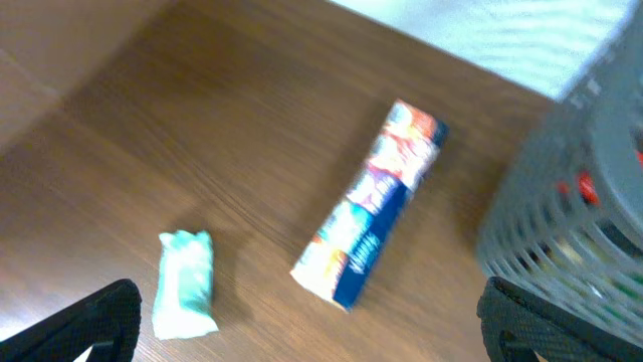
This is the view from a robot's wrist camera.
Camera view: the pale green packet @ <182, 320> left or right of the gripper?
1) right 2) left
2
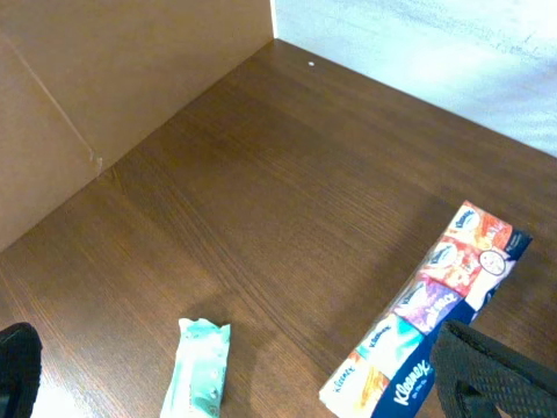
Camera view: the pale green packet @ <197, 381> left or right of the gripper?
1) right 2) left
2
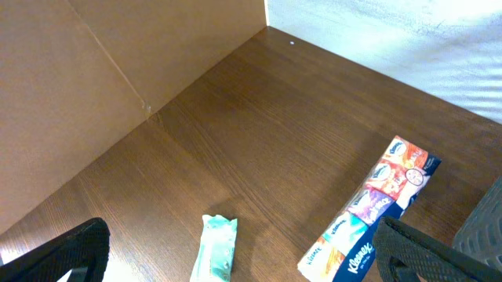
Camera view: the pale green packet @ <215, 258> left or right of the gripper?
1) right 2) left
2
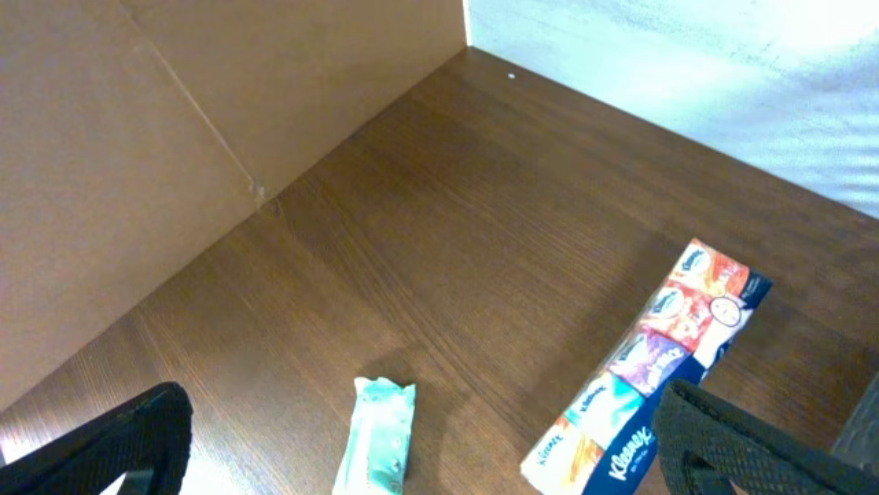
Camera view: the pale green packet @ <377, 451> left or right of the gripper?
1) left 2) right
1
